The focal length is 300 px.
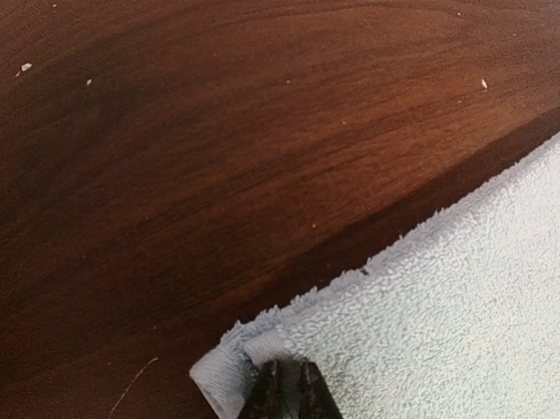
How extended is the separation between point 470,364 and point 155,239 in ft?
0.419

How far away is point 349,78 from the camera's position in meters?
0.121

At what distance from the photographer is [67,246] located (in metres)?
0.102

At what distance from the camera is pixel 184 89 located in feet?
0.380

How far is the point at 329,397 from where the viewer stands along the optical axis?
68 mm

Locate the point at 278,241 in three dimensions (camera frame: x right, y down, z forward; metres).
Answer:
(-0.001, 0.012, 0.108)

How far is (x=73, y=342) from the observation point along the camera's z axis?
0.096 meters

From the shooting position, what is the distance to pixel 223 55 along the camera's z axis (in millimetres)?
120

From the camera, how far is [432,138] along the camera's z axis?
0.120 meters

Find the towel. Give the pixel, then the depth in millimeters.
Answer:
(460, 309), 91 millimeters

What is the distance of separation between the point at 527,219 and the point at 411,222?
2.12 inches

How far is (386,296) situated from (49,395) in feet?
0.484

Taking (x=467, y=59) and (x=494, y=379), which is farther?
(x=467, y=59)

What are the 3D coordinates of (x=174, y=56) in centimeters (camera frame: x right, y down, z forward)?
(-4.7, -6.8, 11.8)

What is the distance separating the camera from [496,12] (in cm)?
14.3
